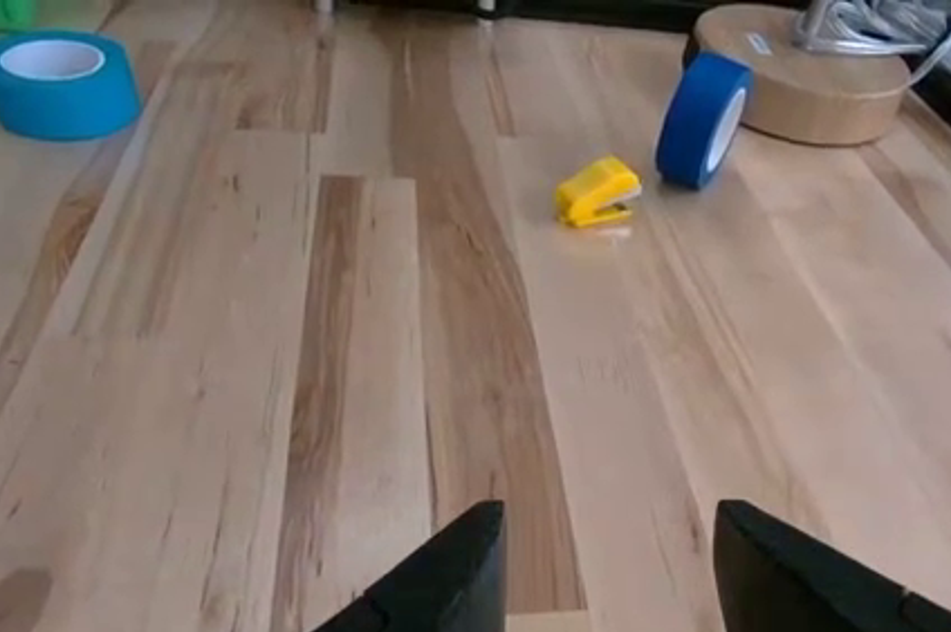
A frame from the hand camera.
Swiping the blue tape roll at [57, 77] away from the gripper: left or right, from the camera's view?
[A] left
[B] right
A

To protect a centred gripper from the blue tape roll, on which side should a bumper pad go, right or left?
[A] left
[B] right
A

